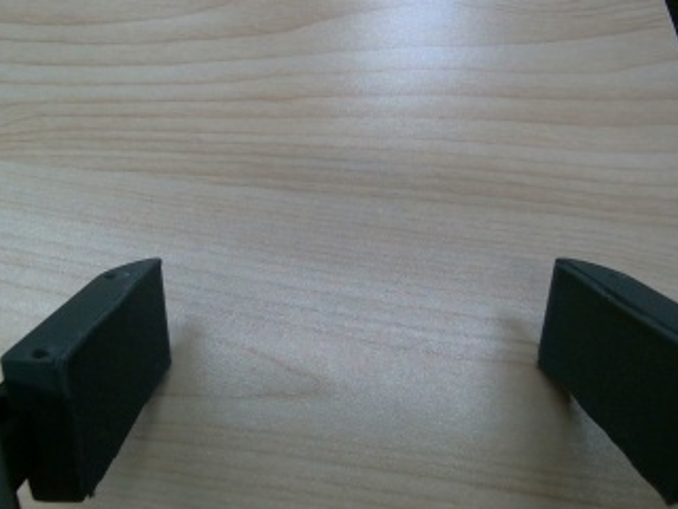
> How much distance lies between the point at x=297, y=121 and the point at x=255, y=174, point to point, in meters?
About 0.022 m, straight-line.
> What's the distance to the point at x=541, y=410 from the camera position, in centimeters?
Its depth is about 10.0 cm.
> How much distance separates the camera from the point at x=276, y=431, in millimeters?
95 mm or so.
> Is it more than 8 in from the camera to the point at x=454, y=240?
no
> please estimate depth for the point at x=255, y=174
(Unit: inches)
I'd say 4.9 in.
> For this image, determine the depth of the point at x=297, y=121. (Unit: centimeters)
It's roughly 13.4 cm from the lens.
